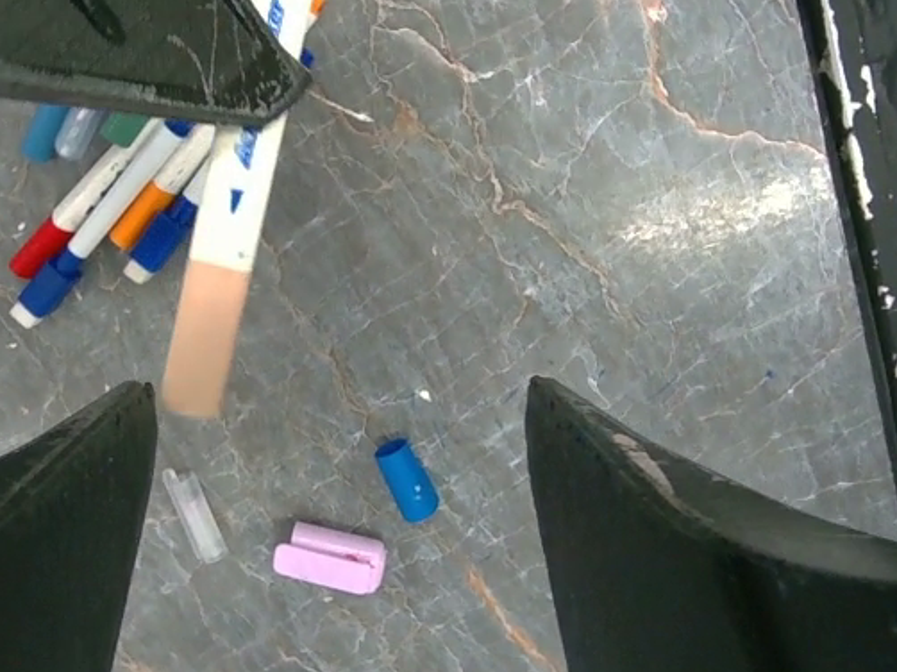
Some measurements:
From the jaws, how far left or right is the pink cap at (327, 556)?
=> Left by 6 millimeters.
How far do the arm's fingertips sit from the blue cap at (401, 467)?
=> About 163 millimeters.
Along the approach vector, what's the offset from the TCP to the pink cap at (327, 556)?
=> About 39 millimeters.
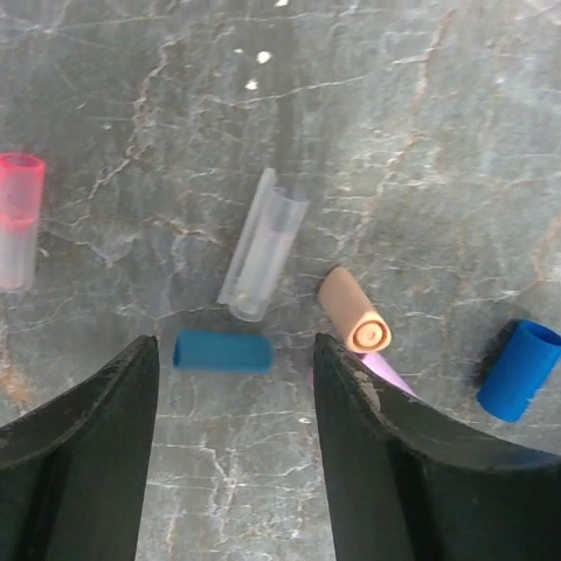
From the jaws, how far left or right is the thick pink marker at (18, 180)?
=> Left by 57 millimeters.
Along the approach vector, what's the offset from the TCP to the thick pink marker at (18, 180)?
=> About 24 millimeters.
